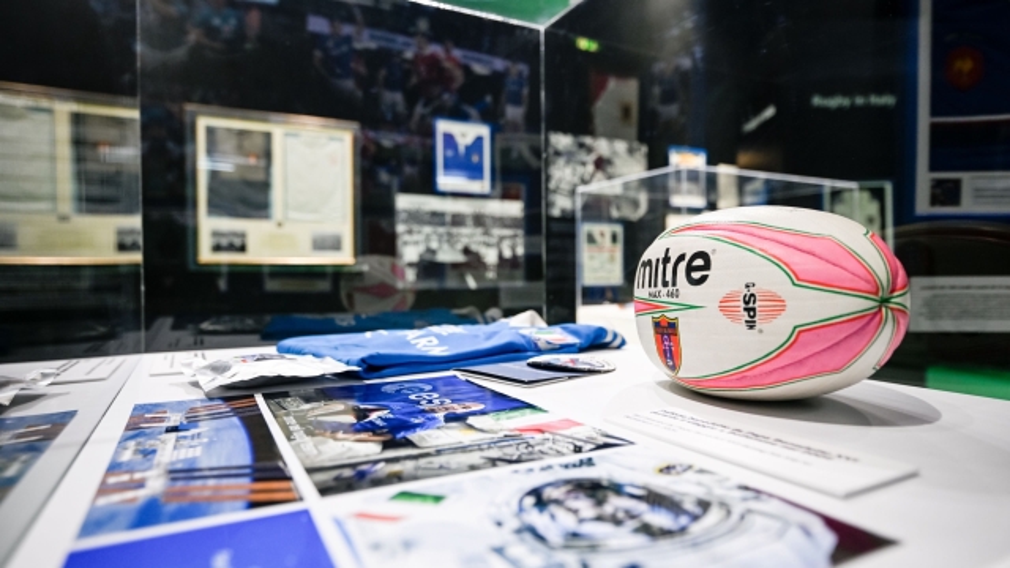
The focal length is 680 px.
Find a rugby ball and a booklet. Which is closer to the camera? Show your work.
Rugby ball: at (770, 302), depth ~ 61.3 cm
Booklet: at (518, 374), depth ~ 79.2 cm
Depths: 61.3 < 79.2
Closer to the camera: rugby ball
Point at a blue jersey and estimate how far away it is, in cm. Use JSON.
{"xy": [448, 344], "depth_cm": 91.0}
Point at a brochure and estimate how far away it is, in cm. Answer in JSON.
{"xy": [418, 433], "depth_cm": 57.1}
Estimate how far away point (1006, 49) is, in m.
0.79
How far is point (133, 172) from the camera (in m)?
1.13
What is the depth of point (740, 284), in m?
0.63
